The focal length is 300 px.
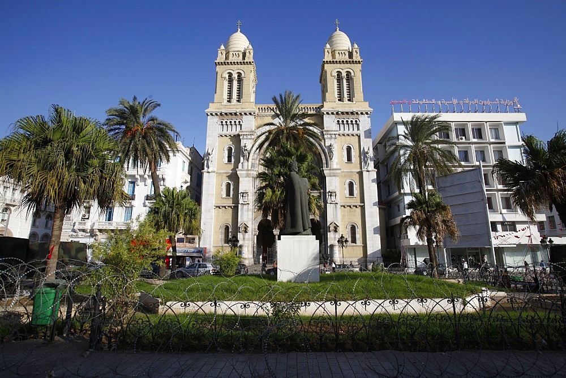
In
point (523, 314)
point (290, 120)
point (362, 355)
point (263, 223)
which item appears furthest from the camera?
point (263, 223)

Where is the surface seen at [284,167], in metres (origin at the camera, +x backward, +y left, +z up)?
(-20.45, -0.13, 1.48)

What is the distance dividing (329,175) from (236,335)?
29.8 metres

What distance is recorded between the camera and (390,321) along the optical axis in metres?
6.03

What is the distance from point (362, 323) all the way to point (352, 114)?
3403 cm

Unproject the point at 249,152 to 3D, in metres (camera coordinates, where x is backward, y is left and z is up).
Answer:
(-35.50, 3.90, 4.30)

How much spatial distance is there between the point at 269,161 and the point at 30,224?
103 ft

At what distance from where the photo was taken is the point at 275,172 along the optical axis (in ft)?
67.8

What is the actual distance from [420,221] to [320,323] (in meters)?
15.9

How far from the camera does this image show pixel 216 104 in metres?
37.7

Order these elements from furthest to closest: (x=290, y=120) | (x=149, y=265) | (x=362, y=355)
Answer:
(x=290, y=120) > (x=149, y=265) > (x=362, y=355)

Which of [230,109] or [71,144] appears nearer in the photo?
[71,144]

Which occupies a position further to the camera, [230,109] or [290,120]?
[230,109]

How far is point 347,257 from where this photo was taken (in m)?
33.0

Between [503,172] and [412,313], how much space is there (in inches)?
431

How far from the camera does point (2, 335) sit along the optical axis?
252 inches

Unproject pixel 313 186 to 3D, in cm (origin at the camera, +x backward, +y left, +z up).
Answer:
(-2228, -224, 19)

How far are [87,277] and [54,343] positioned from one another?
1528 millimetres

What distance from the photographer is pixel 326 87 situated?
38688 mm

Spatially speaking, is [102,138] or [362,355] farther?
[102,138]

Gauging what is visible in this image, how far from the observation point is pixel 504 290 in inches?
507

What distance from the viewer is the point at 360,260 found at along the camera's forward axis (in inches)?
1292

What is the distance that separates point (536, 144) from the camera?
13.7 metres
